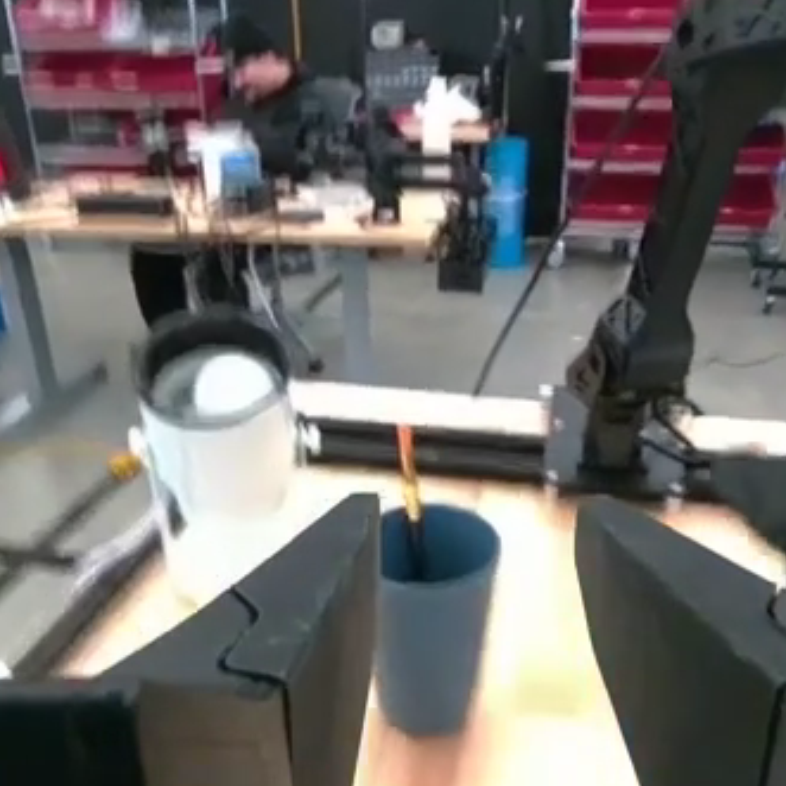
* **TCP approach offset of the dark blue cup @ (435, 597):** 0.242 m
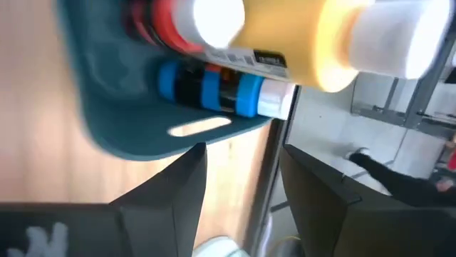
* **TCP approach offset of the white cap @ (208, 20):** 0.017 m
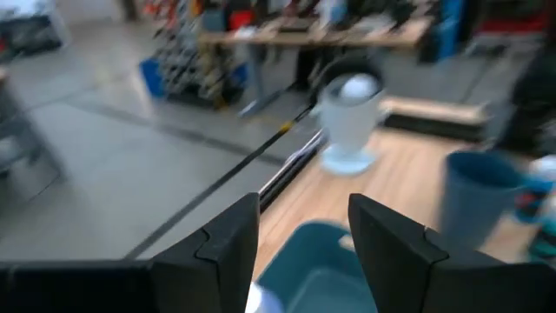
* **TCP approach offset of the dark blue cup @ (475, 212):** 0.191 m
